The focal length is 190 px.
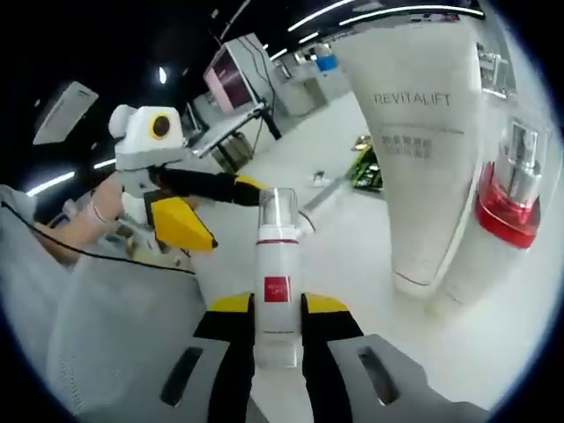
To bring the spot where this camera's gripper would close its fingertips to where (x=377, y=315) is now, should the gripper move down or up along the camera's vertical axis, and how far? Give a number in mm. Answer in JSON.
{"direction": "down", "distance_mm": 38}

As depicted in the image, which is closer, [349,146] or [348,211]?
[348,211]

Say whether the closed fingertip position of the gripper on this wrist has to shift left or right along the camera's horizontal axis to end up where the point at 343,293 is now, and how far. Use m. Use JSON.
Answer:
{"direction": "right", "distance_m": 0.053}

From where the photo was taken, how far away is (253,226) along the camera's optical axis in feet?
1.06

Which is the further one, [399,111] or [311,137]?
[311,137]

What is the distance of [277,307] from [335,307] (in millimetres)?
32

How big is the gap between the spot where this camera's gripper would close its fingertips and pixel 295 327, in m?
0.04

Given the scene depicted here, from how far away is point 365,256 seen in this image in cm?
18.5

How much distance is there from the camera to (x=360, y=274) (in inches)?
6.82

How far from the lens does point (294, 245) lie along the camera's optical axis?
0.11m

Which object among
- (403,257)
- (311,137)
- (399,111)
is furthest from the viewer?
(311,137)

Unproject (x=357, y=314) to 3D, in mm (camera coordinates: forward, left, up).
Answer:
(146, -73, -96)

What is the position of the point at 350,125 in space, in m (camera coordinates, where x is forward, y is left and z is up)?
(0.431, -0.188, 0.230)

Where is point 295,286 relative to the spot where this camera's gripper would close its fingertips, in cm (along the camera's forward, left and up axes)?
(-2.7, 0.2, 1.3)

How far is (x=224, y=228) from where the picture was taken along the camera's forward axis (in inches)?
14.51

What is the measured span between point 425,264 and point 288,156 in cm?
41.5

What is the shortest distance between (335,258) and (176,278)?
25.8cm

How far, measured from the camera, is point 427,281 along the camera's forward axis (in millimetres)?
99

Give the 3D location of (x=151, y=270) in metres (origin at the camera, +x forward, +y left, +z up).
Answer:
(0.245, 0.210, -0.095)

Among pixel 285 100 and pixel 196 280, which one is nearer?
pixel 196 280

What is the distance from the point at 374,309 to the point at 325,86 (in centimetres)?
299.2

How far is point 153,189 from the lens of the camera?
0.12 metres

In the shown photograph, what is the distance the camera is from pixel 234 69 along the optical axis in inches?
17.51

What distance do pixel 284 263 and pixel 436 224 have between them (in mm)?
86

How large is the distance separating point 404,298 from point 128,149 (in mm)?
293

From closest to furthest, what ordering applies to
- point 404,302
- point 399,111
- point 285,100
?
point 399,111 < point 404,302 < point 285,100

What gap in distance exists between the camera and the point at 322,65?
2.13 metres
